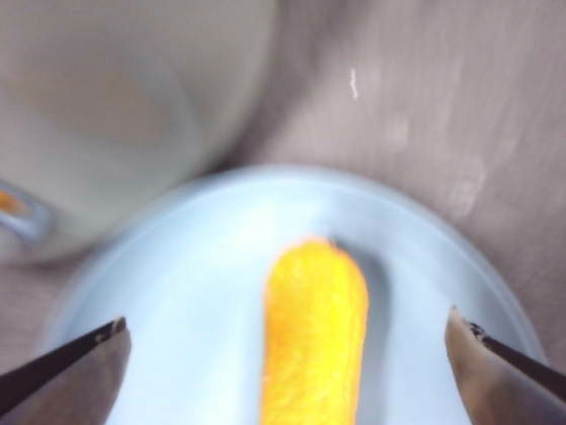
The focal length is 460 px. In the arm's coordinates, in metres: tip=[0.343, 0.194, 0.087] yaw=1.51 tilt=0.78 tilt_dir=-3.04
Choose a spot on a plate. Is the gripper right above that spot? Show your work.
Plate: at (185, 274)
Where the gripper would land: (304, 348)
Gap right in the image ≈ -0.059 m
Gap up in the image ≈ 0.040 m
Image right, in the arm's axes = (cos(yaw), sin(yaw)) = (cos(1.51), sin(1.51)) = (0.061, 0.998)
Image up, in the arm's axes = (-sin(yaw), cos(yaw)) = (-0.998, 0.061)
Move = gap right × image right + gap up × image up = -0.059 × (0.061, 0.998) + 0.040 × (-0.998, 0.061) = (-0.044, -0.056) m
Target = tip + move = (0.343, 0.194) + (-0.044, -0.056) = (0.299, 0.138) m
Length of the move = √((-0.044)² + (-0.056)²) = 0.071 m
Lined up (within 0.02 m)? 0.071 ≥ 0.02, so no
